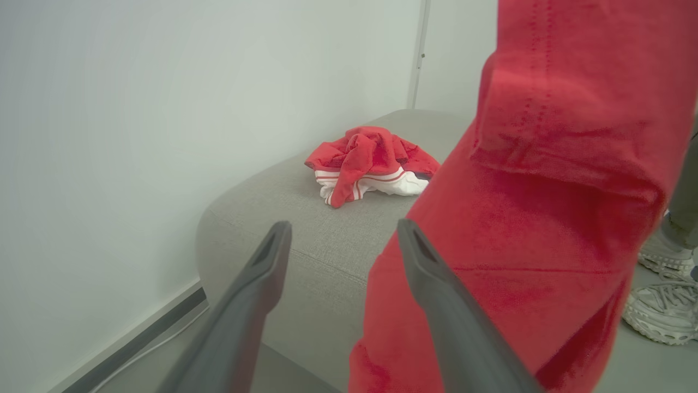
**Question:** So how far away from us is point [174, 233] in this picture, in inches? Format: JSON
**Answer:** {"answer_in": 22.9}

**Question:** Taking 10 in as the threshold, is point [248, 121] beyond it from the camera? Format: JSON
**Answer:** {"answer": true}

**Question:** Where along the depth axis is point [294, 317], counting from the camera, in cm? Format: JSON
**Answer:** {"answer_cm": 39.5}

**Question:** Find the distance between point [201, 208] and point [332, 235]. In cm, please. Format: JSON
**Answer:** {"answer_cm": 40.8}

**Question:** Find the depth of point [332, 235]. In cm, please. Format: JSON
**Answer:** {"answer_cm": 38.6}

